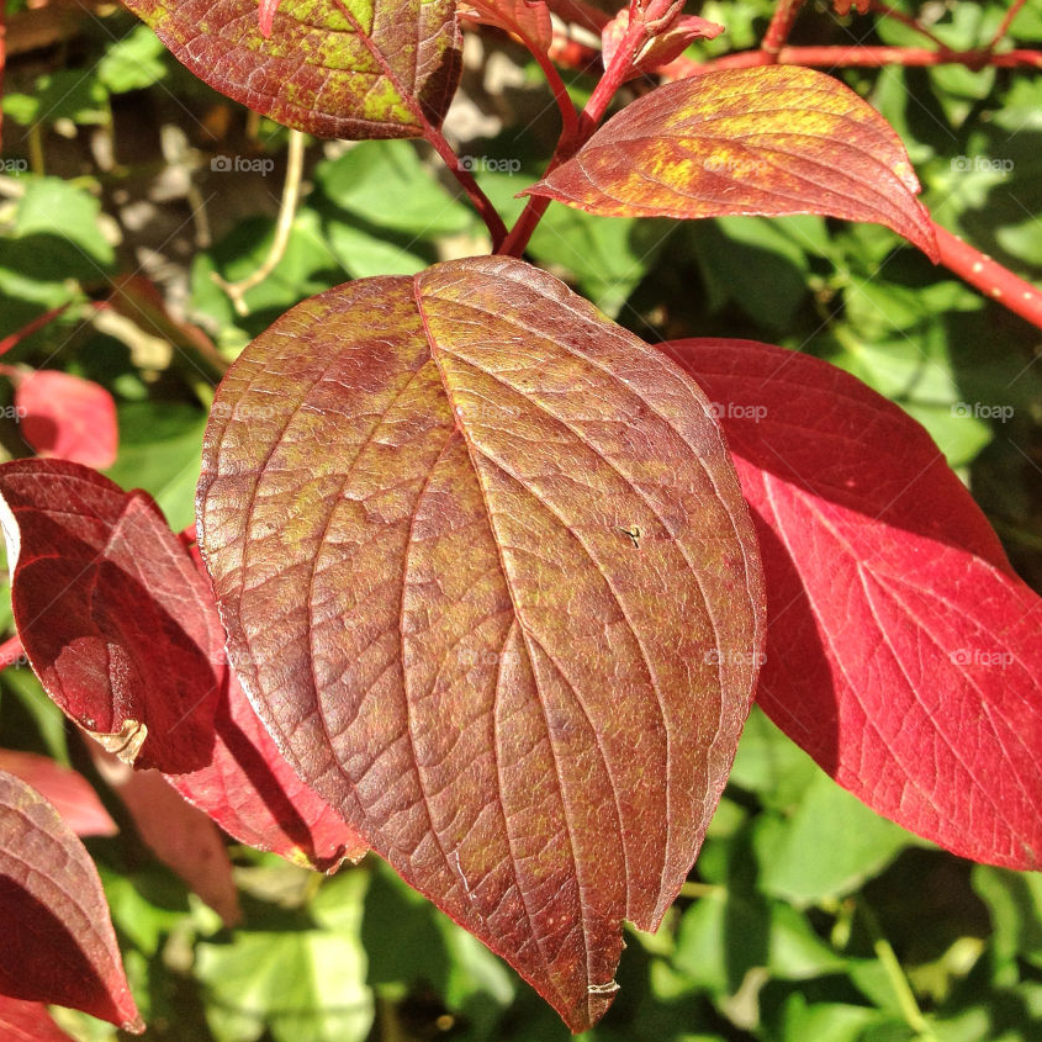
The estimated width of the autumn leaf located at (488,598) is 57 millimetres.
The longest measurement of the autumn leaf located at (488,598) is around 82 millimetres.
